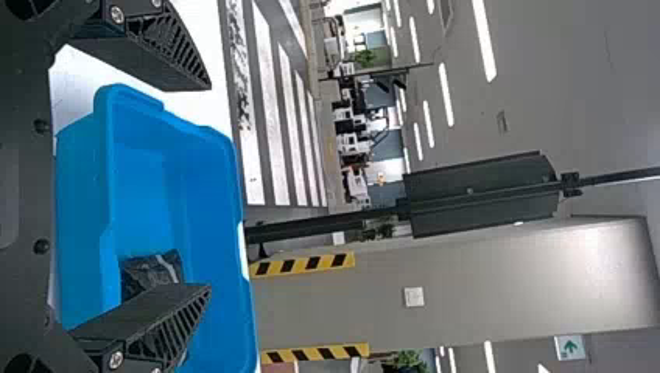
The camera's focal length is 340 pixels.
Which is nearer to the camera, would you say: point (570, 314) or the packet @ (148, 274)? Answer: packet @ (148, 274)
How far into the scene is point (505, 250), counting from the camera in centimeters? Answer: 228
I'd like to know the distance between the packet @ (148, 274) and point (570, 314). (Unit: centimeters) Answer: 265
What's the range from the camera to point (604, 213) in centimeters? Answer: 257
